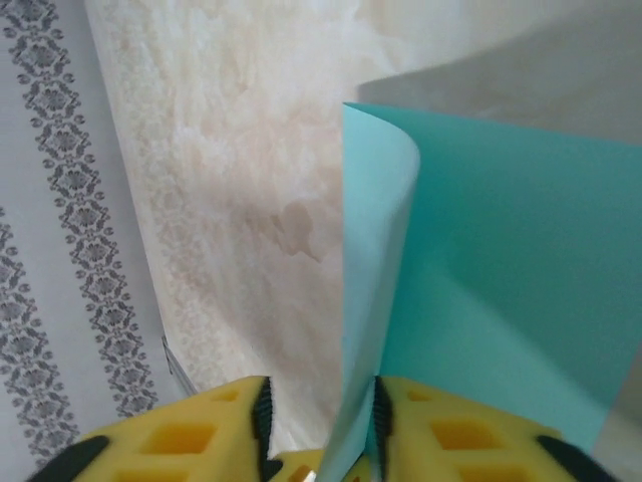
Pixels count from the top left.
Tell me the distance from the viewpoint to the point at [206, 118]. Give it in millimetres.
254 mm
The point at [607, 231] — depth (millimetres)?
77 mm
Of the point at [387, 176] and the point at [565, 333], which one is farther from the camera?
the point at [387, 176]
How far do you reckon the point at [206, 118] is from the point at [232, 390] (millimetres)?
213 mm
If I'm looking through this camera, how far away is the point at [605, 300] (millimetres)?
80 mm
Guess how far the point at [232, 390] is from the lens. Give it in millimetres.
81 mm
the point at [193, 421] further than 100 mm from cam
nope
